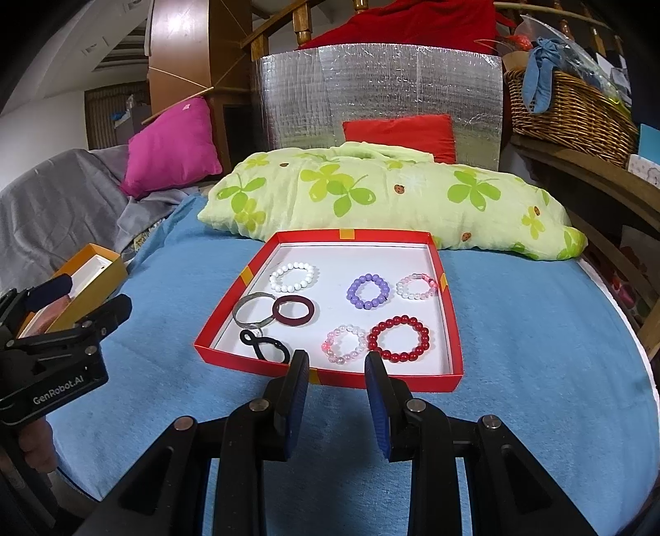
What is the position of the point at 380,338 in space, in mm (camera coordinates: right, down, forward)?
(49, 50, 261)

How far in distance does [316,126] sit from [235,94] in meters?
0.382

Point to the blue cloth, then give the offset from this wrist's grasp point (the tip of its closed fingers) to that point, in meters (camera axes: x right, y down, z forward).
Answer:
(536, 330), offset (0.259, 0.014, 0.119)

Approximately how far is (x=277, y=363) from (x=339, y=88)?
1.005m

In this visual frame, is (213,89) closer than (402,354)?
No

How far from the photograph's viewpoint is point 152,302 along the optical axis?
351 millimetres

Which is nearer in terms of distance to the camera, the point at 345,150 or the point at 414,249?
the point at 414,249

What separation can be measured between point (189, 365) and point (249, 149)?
101.7 centimetres

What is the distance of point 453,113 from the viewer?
27.50 inches

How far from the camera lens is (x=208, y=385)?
22.9 centimetres

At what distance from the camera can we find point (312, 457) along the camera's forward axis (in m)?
0.171

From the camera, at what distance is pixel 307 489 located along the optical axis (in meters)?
0.149

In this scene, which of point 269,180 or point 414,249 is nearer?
point 414,249

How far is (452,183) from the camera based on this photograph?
37.9 centimetres

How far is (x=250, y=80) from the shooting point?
0.770 meters

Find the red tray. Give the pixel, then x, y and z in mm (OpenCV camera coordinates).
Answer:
(447,313), at (125, 24, 261)

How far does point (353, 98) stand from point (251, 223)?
0.726 metres

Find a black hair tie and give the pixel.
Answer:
[264,346]

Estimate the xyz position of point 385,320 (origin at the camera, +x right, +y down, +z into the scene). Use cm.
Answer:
(5.7, 3.3, 28.1)

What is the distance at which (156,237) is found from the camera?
0.535 meters
